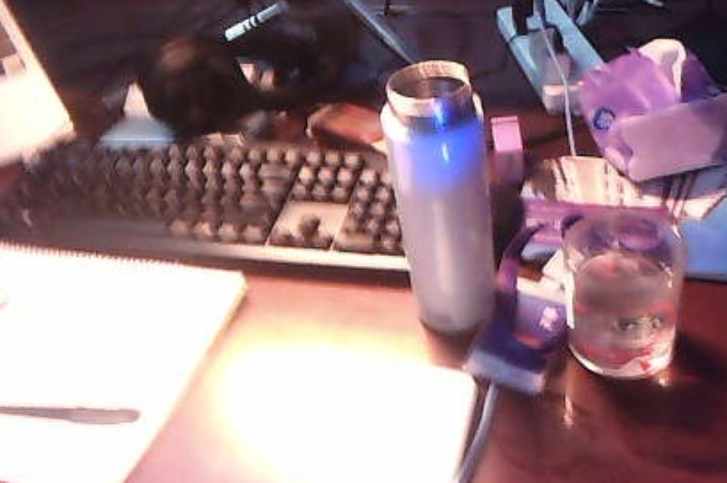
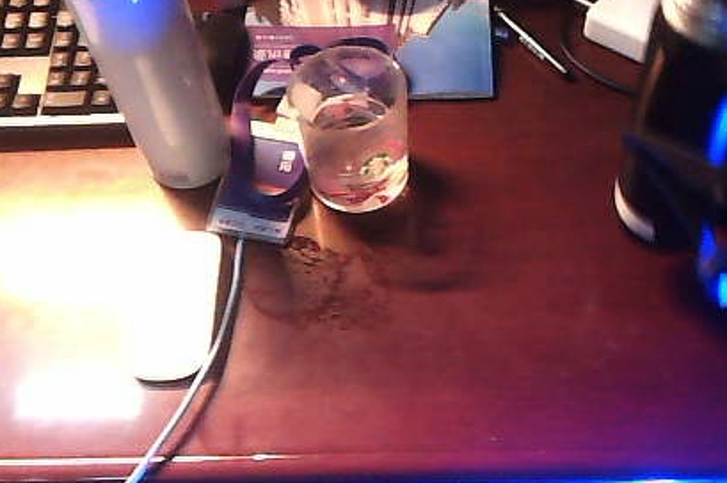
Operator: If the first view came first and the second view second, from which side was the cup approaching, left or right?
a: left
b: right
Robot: b: right
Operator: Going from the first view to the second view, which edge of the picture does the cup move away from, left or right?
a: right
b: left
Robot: a: right
